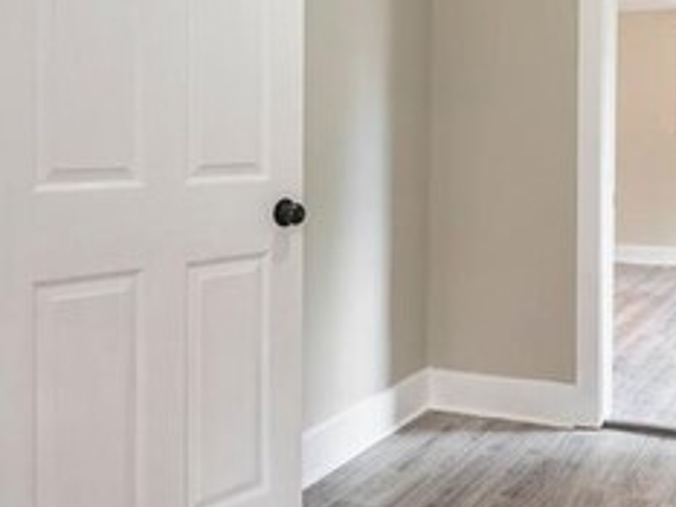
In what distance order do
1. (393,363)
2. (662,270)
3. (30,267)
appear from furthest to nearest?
(662,270) → (393,363) → (30,267)

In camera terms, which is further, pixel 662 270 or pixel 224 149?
pixel 662 270

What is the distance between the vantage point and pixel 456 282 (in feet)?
12.4

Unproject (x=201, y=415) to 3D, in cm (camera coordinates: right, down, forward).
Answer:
(-32, 40, 238)

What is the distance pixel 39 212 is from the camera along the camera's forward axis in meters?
2.02

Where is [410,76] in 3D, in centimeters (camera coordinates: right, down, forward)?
(32, -76, 361)

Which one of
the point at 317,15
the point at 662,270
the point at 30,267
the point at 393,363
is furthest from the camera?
the point at 662,270

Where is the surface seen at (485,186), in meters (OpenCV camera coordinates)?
(0.65, -0.29, 3.66)

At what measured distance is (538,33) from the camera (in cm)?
343

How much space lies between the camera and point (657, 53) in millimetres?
7670

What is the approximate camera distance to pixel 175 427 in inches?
91.6

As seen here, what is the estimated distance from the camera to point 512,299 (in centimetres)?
365

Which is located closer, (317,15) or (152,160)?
(152,160)

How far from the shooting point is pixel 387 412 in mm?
3589

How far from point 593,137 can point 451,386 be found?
127 centimetres

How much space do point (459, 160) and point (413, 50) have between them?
1.72 feet

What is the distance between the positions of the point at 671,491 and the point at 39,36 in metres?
2.40

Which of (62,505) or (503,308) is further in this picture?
(503,308)

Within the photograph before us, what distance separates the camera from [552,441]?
341 cm

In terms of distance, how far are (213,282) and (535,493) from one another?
1.38 m

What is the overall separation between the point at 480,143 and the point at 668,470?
1530 mm

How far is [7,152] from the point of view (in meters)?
1.96

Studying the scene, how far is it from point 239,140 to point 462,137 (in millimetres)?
1570
